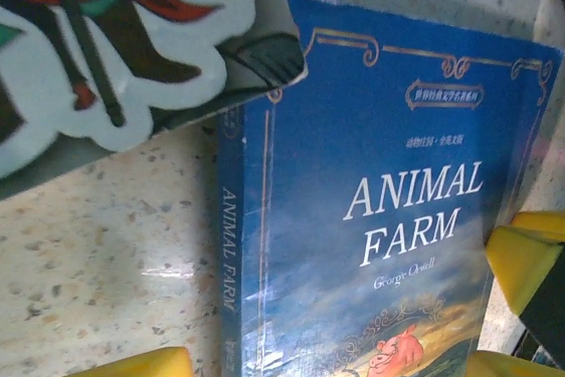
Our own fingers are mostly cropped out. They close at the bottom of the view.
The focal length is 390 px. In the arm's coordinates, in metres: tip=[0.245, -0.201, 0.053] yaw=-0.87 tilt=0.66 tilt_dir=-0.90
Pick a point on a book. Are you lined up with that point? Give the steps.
Book: pixel (369, 177)
Spot straight below the gripper: (266, 308)
Error right in the picture ~ 0.038 m
Error up in the picture ~ 0.031 m
Picture right, in the arm's axes = (cos(yaw), sin(yaw)) = (cos(-0.87), sin(-0.87)) = (0.645, -0.764)
Picture up, in the arm's axes = (-sin(yaw), cos(yaw)) = (0.764, 0.645)
Move = error right * picture right + error up * picture up = 0.038 * (0.645, -0.764) + 0.031 * (0.764, 0.645) = (0.048, -0.009) m
Target = tip + move = (0.245, -0.201) + (0.048, -0.009) = (0.293, -0.210) m
Length of the move = sqrt(0.048**2 + (-0.009)**2) = 0.049 m
Lined up (within 0.02 m)? 0.049 >= 0.02, so no
